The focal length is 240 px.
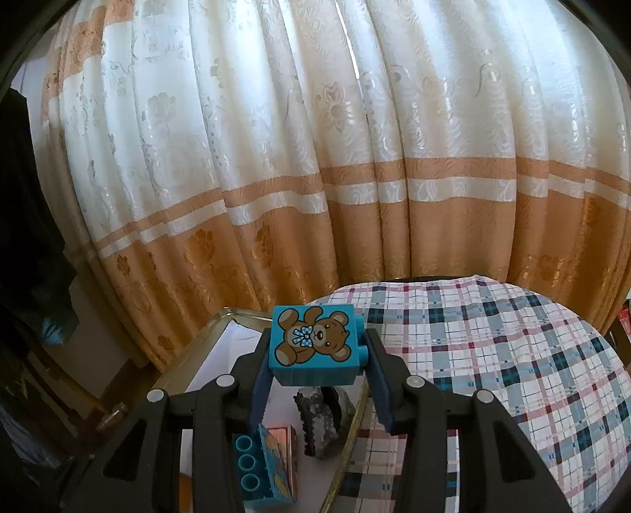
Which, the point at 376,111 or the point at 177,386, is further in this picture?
the point at 376,111

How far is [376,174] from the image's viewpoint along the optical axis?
347mm

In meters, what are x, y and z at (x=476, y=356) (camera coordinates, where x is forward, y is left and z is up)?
(0.220, -0.180, -0.096)

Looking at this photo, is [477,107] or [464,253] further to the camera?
[464,253]

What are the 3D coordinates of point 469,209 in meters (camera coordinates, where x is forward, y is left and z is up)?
(0.320, -0.240, 0.099)

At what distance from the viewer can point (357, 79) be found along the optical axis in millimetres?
269

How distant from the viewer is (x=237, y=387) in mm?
74

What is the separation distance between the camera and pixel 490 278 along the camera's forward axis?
0.336m

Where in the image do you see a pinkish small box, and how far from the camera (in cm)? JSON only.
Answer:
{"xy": [282, 442], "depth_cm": 16.4}

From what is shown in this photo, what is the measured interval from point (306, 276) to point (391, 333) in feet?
0.854

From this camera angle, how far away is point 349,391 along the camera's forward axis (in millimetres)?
218

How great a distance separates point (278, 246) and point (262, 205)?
3.50 inches

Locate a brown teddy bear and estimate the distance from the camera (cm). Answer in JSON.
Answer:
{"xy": [316, 343], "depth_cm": 9.9}

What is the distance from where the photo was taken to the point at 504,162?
0.239 meters

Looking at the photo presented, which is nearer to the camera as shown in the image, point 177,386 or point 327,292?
point 177,386

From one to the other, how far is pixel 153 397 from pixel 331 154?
0.380 m

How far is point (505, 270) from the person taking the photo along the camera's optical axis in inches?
12.73

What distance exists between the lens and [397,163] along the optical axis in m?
0.322

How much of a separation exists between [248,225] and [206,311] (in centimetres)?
29.9
